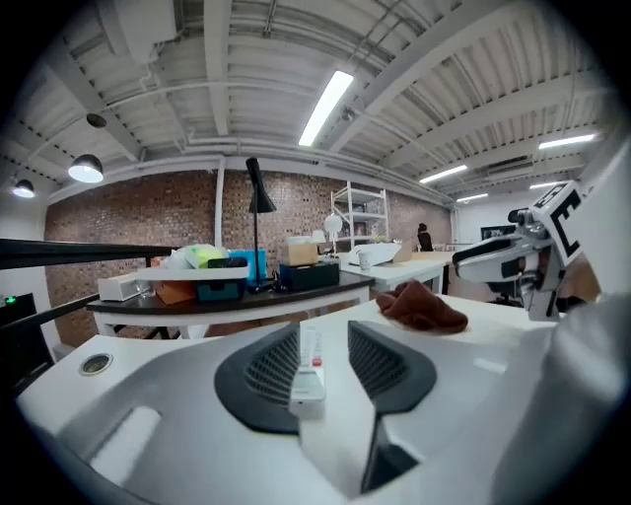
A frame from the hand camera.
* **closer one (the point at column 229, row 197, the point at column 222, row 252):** the point at column 222, row 252
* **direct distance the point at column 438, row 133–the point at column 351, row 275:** 330.6 centimetres
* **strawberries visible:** N
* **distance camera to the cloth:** 22.0 centimetres
